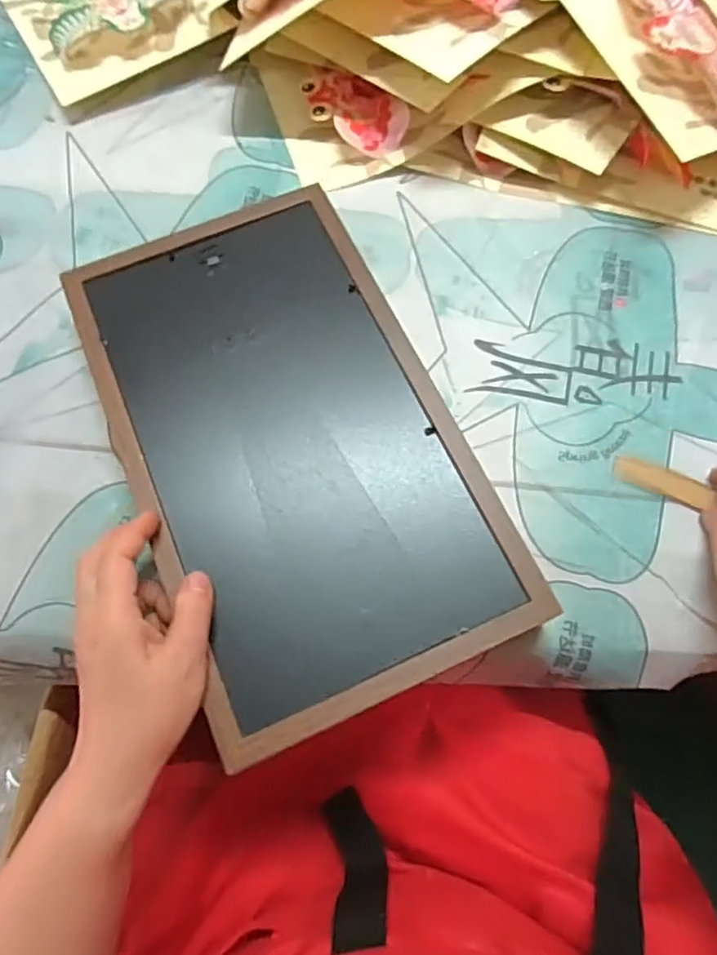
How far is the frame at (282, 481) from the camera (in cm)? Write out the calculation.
Edge pixels: (174, 235), (394, 697)
Actual size ≈ 32.3 cm
Size in the image = √((394 - 174)² + (697 - 235)²) = 512 px
Focal length ≈ 620 px
Depth = focal length · actual size / size in the image = 620 · 32.3 / 512 = 39.1 cm
